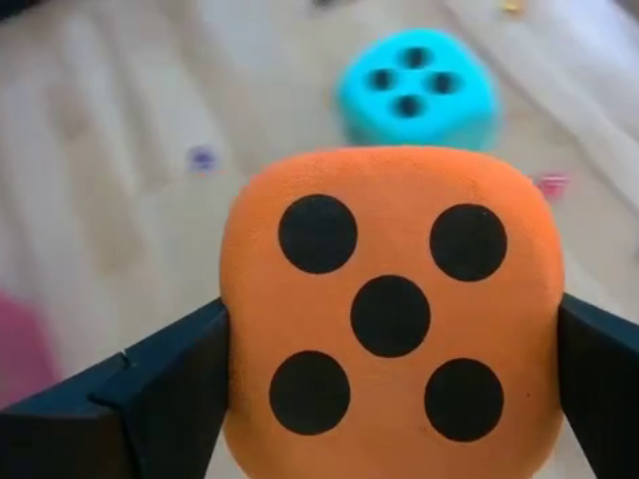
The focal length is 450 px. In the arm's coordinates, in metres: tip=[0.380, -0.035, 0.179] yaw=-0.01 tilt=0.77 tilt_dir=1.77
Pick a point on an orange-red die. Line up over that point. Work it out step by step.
Orange-red die: pixel (393, 267)
Spot straight below the gripper: (399, 318)
Error right in the picture ≈ 0.001 m
Error up in the picture ≈ 0.007 m
Picture right, in the arm's axes = (cos(yaw), sin(yaw)) = (cos(-0.01), sin(-0.01)) = (1.000, -0.010)
Picture up, in the arm's axes = (-sin(yaw), cos(yaw)) = (0.010, 1.000)
Move = error right · picture right + error up · picture up = 0.001 · (1.000, -0.010) + 0.007 · (0.010, 1.000) = (0.001, 0.007) m
New position = tip + move = (0.380, -0.035) + (0.001, 0.007) = (0.381, -0.028) m
Distance to move = √(0.001² + 0.007²) = 0.007 m
Lined up already (within 0.02 m)? 0.007 < 0.02, so yes
